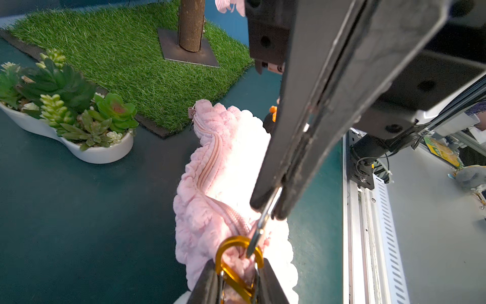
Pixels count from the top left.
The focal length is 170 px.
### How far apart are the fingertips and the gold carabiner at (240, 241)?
0.4 inches

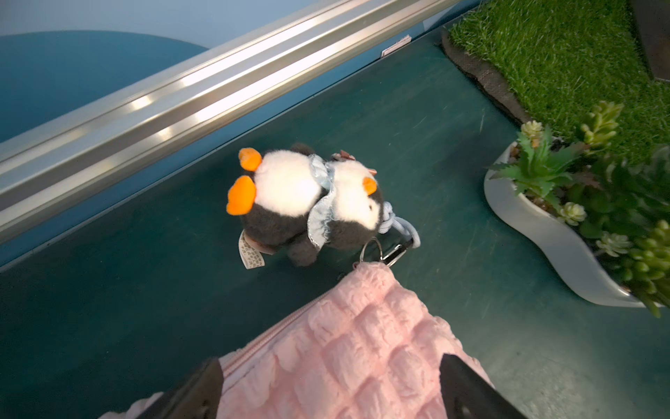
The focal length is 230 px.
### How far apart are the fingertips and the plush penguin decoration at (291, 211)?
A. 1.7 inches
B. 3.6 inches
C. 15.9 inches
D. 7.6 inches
B.

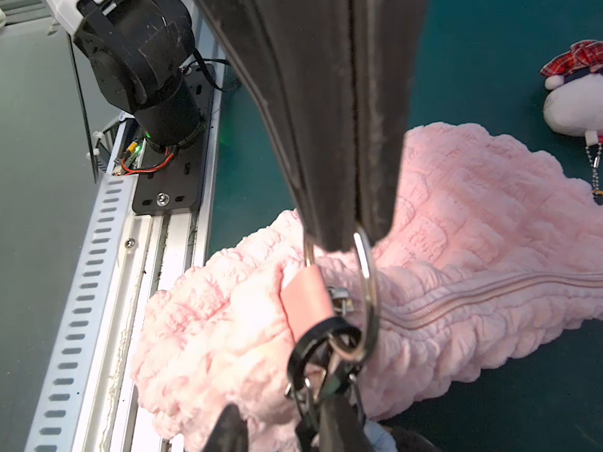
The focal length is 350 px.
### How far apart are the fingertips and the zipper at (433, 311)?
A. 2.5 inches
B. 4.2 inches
B.

